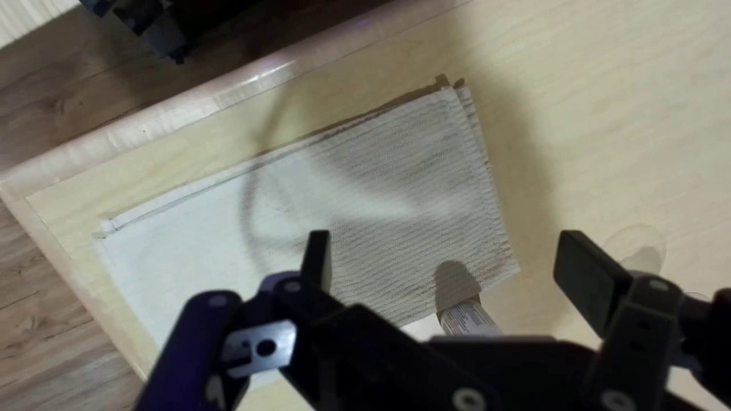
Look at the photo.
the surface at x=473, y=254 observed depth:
0.437 metres
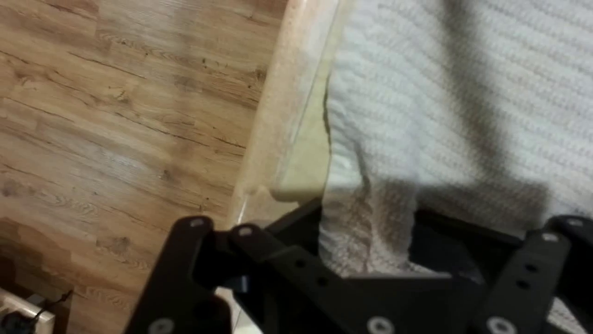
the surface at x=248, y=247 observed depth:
0.105 metres
